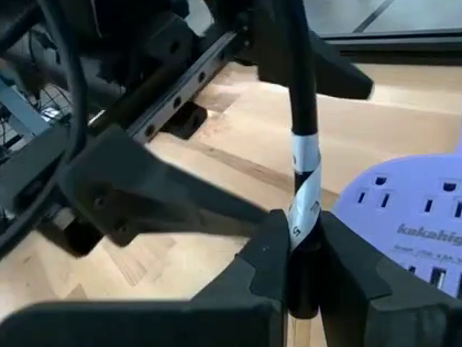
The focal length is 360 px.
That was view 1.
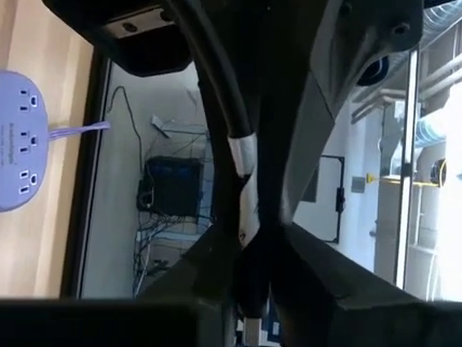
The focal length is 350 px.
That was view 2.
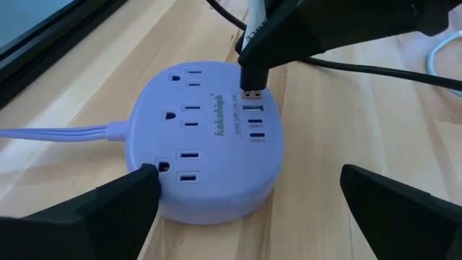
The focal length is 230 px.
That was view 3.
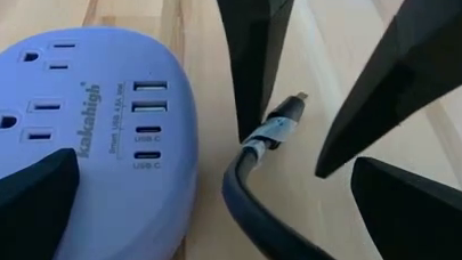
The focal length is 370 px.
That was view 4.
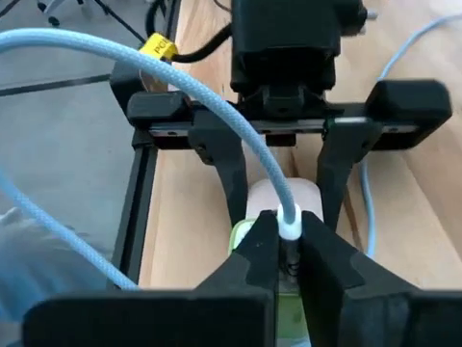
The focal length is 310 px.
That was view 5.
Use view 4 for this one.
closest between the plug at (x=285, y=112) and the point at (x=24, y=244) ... The point at (x=24, y=244).
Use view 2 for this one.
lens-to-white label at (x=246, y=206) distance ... 9.2 cm.
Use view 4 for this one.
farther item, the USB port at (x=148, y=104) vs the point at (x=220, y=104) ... The point at (x=220, y=104).
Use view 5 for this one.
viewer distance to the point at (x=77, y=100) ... 172.3 cm.
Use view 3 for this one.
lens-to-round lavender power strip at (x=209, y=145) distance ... 11.6 cm.
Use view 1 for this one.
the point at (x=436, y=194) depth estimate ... 15.5 cm.
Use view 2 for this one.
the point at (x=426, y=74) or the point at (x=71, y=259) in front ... The point at (x=71, y=259).
